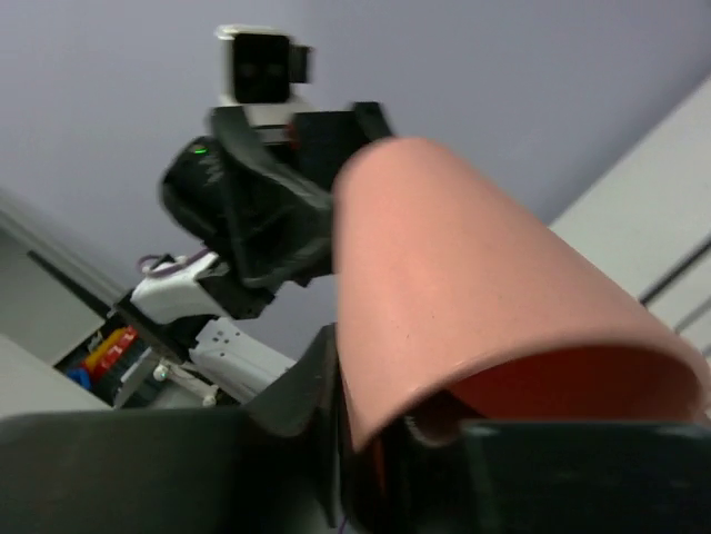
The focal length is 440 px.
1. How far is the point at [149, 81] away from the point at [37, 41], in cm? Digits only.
17.6
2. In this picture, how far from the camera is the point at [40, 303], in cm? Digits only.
281.6
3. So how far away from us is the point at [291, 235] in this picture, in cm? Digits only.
20.8
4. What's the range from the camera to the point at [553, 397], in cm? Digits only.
12.1
